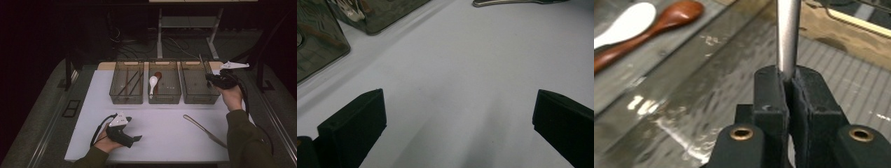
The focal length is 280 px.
I'd like the distance from the camera to pixel (810, 154).
=> Maybe 7.3 centimetres.
Tell me the distance from the viewpoint to pixel (707, 56).
=> 24.4 centimetres.
Depth estimate for pixel (631, 46), please.
=> About 31.8 centimetres.
How far back from pixel (850, 78) is pixel (693, 19) along the optical axis?
=> Something like 5.8 centimetres.
